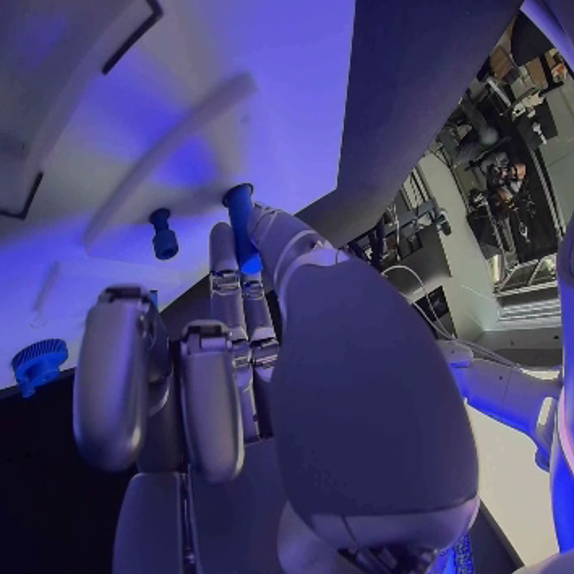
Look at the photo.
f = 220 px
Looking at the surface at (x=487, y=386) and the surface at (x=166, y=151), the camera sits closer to the surface at (x=166, y=151).
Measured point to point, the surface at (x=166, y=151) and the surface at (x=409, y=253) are 156.3 centimeters apart.
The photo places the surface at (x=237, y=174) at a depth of 11.9 centimeters.
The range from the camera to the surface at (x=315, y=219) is 29.7 centimeters.
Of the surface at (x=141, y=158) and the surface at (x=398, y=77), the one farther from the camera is the surface at (x=398, y=77).
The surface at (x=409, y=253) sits 135.8 centimeters from the camera.
